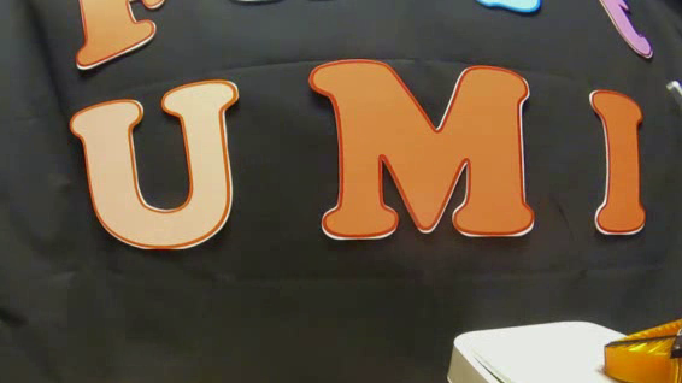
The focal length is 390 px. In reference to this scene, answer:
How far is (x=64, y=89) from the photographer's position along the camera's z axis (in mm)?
540

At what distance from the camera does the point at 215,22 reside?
21.52 inches

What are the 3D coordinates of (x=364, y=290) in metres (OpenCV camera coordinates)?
(0.040, 0.163, 0.560)

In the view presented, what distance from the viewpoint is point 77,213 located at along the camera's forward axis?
0.547 m

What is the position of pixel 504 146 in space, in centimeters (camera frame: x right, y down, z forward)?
(26.1, -8.9, 56.8)

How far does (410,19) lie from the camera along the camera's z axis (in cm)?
56.1

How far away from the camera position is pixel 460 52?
0.566 m

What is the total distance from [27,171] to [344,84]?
549mm

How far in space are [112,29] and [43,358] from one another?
69.9cm

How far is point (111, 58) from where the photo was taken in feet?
1.776

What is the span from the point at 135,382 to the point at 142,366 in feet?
0.151

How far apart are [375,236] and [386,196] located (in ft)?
0.216

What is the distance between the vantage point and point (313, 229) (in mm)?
555

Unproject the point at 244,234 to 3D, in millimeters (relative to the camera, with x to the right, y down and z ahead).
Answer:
(-142, 71, 550)

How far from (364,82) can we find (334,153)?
130 millimetres

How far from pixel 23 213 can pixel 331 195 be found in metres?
0.516

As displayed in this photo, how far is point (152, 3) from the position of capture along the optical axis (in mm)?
544

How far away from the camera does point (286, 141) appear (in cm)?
55.1
